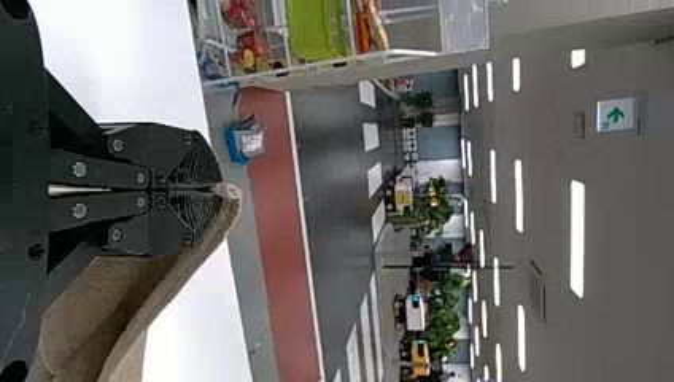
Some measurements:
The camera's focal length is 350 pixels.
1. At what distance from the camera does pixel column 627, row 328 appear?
about 2882 mm
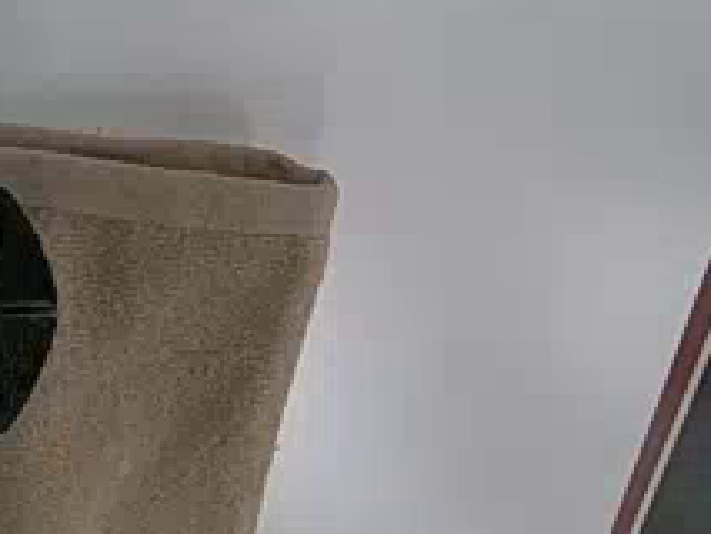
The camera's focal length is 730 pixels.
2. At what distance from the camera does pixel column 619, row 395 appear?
about 529 mm
